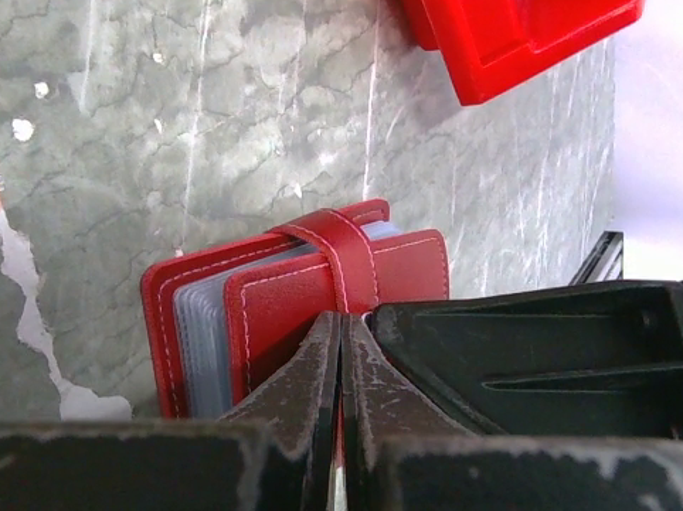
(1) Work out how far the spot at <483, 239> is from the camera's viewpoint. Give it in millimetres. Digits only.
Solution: 298
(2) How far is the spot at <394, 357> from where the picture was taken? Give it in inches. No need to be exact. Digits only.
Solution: 6
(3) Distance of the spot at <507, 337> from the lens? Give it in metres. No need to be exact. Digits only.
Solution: 0.15
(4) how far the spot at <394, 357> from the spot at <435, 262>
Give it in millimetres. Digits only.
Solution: 48
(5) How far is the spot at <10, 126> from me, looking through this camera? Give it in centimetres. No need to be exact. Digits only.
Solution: 10
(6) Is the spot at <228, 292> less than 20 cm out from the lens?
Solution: Yep.
